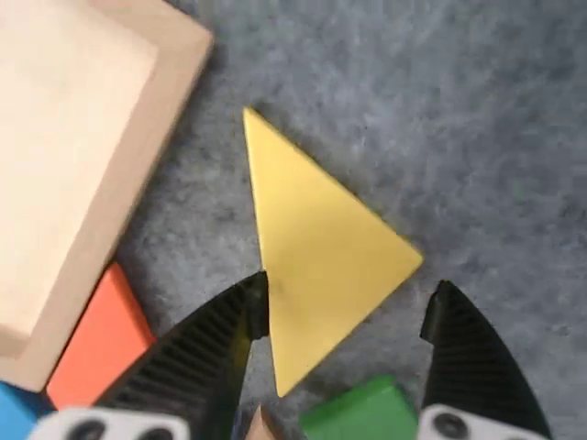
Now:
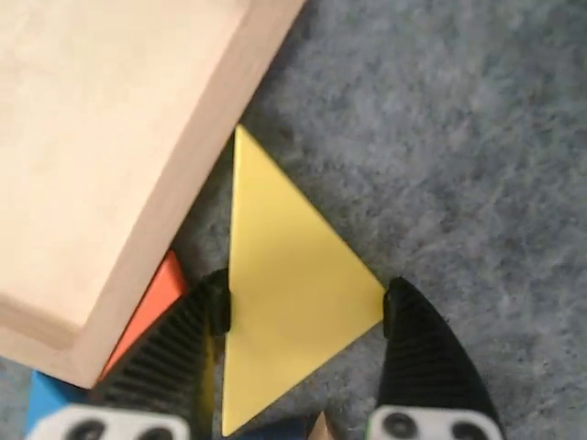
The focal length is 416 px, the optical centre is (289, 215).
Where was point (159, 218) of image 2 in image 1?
[94, 233]
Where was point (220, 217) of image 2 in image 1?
[151, 230]
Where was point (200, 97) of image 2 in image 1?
[123, 123]
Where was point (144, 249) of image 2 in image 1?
[82, 262]
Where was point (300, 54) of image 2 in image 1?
[212, 81]
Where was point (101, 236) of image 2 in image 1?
[43, 251]
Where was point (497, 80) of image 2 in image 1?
[392, 97]
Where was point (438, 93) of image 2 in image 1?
[341, 112]
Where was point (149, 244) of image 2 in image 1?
[87, 257]
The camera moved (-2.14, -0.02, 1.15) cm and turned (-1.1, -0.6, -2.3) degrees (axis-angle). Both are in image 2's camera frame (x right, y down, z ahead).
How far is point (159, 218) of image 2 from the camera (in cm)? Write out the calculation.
In image 1: (94, 233)
Lens distortion: small
With the camera's turn undone = (94, 233) rotated by (1.1, 0.6, 2.3) degrees = (99, 217)
Disparity in x = 99 - 159 = -60 px
Pixels from centre = 99 - 289 = -190 px
Depth = (focal length × move right - pixels from centre × move ahead) / disparity = (416 × (-2.14) - (-190) × 1.15) / (-60) = (-890.24 - (-218.5)) / (-60) = -671.74 / (-60) = 11.2 cm
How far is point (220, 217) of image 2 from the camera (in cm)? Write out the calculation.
In image 1: (151, 230)
Lens distortion: small
With the camera's turn undone = (151, 230) rotated by (1.1, 0.6, 2.3) degrees = (156, 217)
Disparity in x = 156 - 220 = -64 px
Pixels from centre = 156 - 289 = -133 px
Depth = (focal length × move right - pixels from centre × move ahead) / disparity = (416 × (-2.14) - (-133) × 1.15) / (-64) = (-890.24 - (-152.95)) / (-64) = -737.29 / (-64) = 11.5 cm
